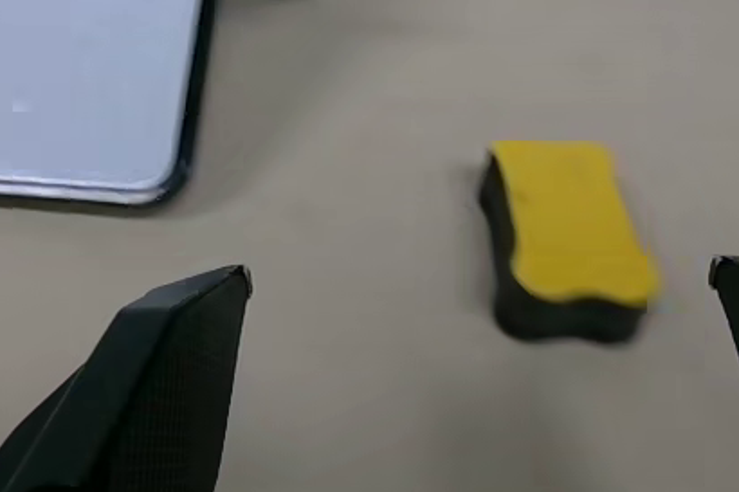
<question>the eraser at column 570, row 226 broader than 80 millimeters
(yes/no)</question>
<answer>no</answer>
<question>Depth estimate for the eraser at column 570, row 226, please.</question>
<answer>18.8 centimeters</answer>
